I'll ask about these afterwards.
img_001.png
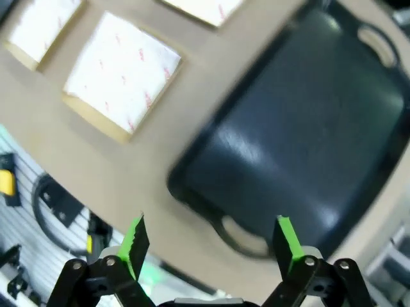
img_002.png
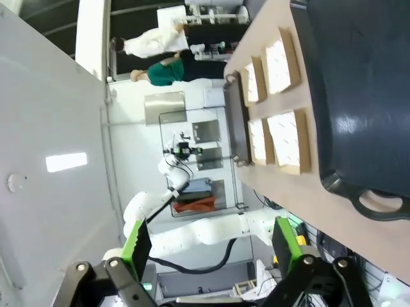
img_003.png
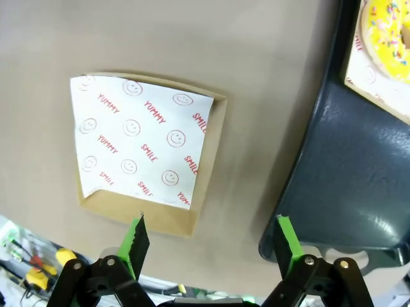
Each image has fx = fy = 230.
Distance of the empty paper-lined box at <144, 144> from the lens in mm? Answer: approx. 211 millimeters
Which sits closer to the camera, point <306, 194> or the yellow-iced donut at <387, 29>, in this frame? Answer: the yellow-iced donut at <387, 29>
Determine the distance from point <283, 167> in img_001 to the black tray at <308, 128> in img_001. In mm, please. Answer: approx. 65 millimeters
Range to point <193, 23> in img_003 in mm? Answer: approx. 176 millimeters
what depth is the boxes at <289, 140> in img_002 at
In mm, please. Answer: approx. 510 millimeters
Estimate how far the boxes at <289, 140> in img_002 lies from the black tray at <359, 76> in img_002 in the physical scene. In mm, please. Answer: approx. 252 millimeters
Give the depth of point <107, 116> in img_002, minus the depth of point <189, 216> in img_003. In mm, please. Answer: 4056 millimeters
